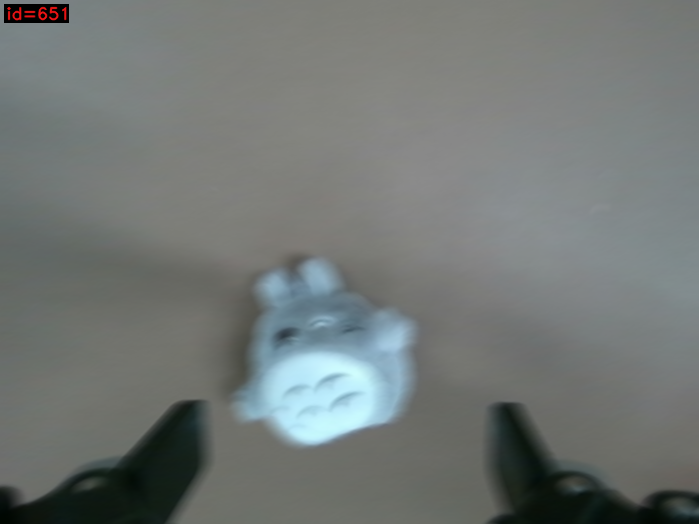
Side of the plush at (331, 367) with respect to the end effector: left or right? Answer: left
